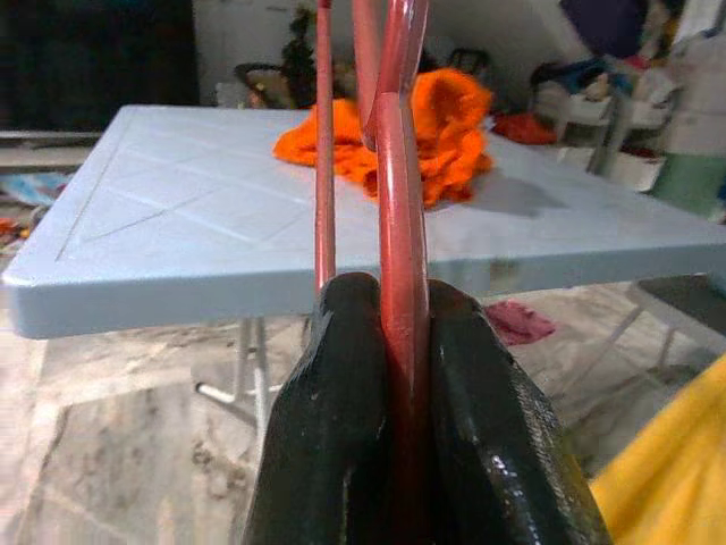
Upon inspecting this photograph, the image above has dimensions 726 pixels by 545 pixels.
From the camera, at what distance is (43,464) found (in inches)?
37.63

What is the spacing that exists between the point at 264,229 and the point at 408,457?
0.345 metres

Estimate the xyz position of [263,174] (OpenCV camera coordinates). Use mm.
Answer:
(-119, -111, 539)

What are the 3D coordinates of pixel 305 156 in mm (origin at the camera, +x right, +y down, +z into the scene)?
(-79, -149, 606)

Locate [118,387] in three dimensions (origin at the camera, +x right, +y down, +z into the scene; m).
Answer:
(-0.623, 0.297, 1.158)

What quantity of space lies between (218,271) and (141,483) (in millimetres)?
838

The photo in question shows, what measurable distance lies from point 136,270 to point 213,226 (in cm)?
9.1

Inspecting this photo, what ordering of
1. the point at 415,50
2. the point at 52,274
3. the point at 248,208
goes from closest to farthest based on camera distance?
the point at 415,50, the point at 52,274, the point at 248,208

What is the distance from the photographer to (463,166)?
1.688ft

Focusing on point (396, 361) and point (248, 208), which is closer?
point (396, 361)

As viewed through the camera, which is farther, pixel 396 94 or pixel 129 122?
pixel 129 122

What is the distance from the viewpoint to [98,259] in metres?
0.315

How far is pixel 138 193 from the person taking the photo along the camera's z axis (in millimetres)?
444

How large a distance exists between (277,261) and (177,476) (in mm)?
835

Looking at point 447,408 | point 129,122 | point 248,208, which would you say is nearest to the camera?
point 447,408

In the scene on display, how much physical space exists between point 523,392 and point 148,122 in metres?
0.829

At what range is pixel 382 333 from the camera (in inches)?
2.89

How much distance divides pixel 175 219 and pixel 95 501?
0.799 m

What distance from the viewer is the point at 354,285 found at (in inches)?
3.33

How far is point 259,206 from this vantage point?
44.5cm

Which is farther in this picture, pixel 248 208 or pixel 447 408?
pixel 248 208

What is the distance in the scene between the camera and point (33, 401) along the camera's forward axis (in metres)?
1.094

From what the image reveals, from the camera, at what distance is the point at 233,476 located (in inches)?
38.78
